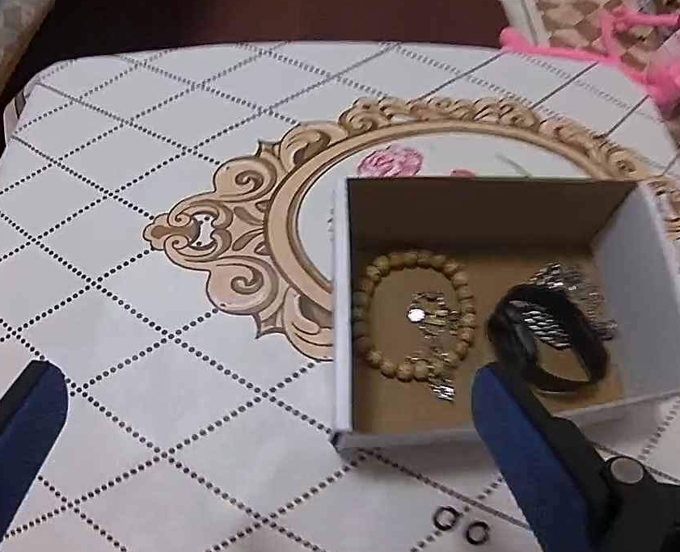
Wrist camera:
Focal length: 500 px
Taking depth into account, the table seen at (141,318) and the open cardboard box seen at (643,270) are 29 centimeters apart.
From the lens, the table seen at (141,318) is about 28 centimeters away.
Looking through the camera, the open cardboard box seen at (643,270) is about 25 centimeters away.
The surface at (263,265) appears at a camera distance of 30 centimeters.
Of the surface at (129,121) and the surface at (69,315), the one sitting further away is the surface at (129,121).
